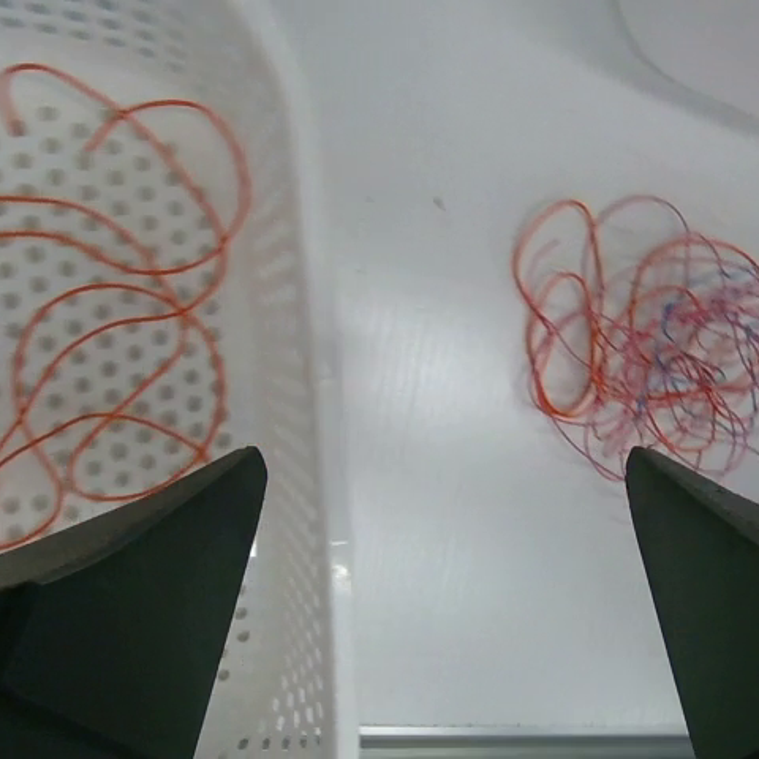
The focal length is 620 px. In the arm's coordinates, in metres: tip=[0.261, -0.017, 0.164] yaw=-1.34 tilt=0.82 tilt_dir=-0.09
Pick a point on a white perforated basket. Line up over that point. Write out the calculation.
White perforated basket: pixel (215, 54)
Where the gripper would land: (327, 392)
Offset right in the picture ≈ -0.045 m
Offset up in the picture ≈ 0.127 m
Picture right, in the arm's axes = (cos(yaw), sin(yaw)) = (cos(-1.34), sin(-1.34)) = (0.229, -0.973)
Picture up, in the arm's axes = (-sin(yaw), cos(yaw)) = (0.973, 0.229)
Move = offset right × picture right + offset up × picture up = -0.045 × (0.229, -0.973) + 0.127 × (0.973, 0.229) = (0.113, 0.073) m
New position = tip + move = (0.261, -0.017) + (0.113, 0.073) = (0.374, 0.056) m
Distance to move = √(0.113² + 0.073²) = 0.135 m
Lined up to begin with (within 0.02 m)? 0.135 ≥ 0.02, so no
